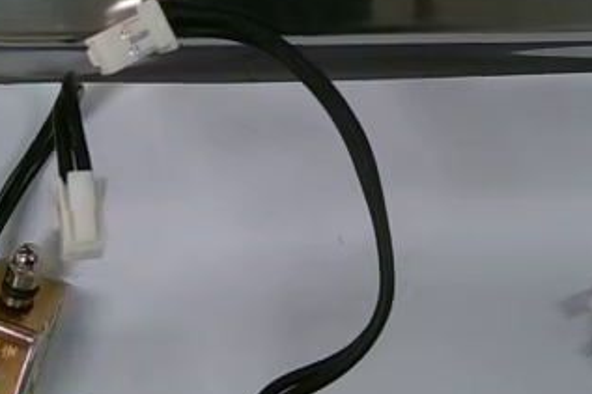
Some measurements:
longest dimension the white connector
I need it in m. Tell me briefly.
The longest measurement of the white connector is around 0.010 m.

